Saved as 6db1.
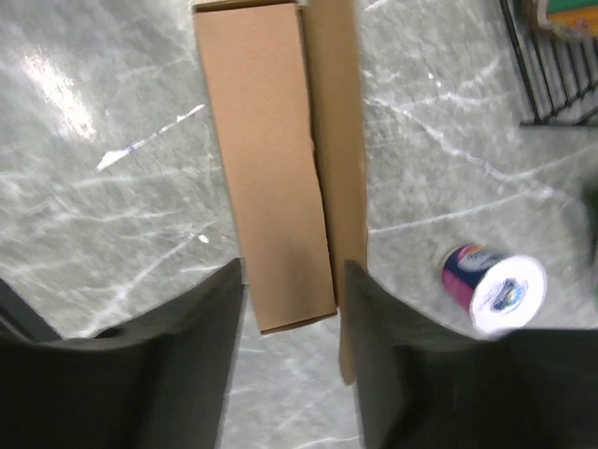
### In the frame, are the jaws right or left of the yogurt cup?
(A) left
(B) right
A

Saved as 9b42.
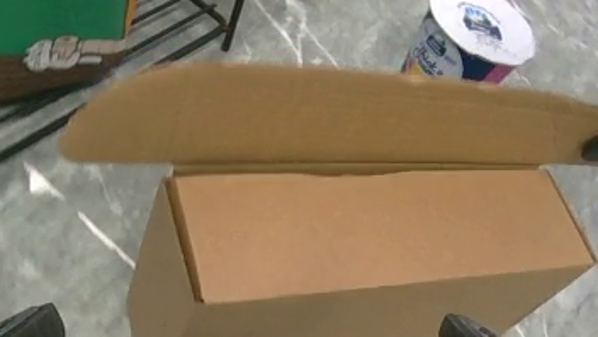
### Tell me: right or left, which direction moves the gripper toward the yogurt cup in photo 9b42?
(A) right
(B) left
A

